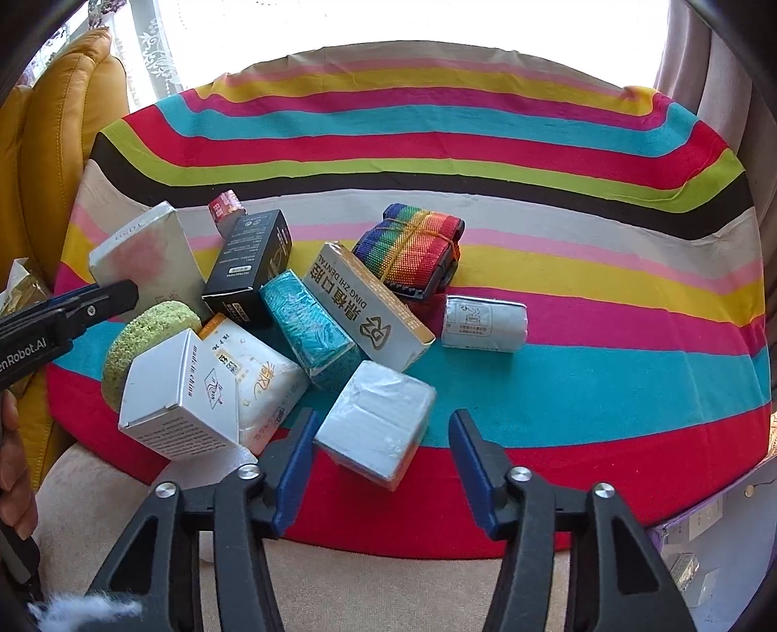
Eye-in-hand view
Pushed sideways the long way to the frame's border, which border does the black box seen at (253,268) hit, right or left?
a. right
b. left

a

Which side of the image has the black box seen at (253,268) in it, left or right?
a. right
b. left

b

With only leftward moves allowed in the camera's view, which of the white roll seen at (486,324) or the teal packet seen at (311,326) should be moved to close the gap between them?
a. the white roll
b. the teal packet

a

